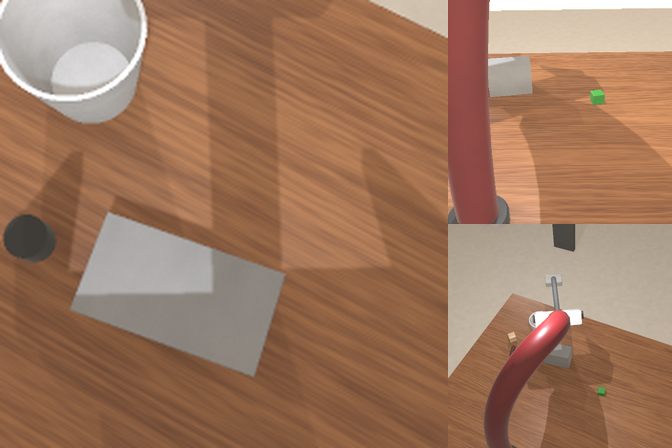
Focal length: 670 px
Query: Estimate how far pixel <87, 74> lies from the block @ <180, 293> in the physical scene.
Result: 188 millimeters
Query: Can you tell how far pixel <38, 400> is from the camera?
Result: 444 millimeters
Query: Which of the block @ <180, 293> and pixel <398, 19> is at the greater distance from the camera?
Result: pixel <398, 19>
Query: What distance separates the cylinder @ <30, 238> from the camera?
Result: 429 millimeters
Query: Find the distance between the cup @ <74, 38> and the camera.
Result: 466 millimeters
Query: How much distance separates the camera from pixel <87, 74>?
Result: 471 millimeters
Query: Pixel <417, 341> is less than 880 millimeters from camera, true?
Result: yep
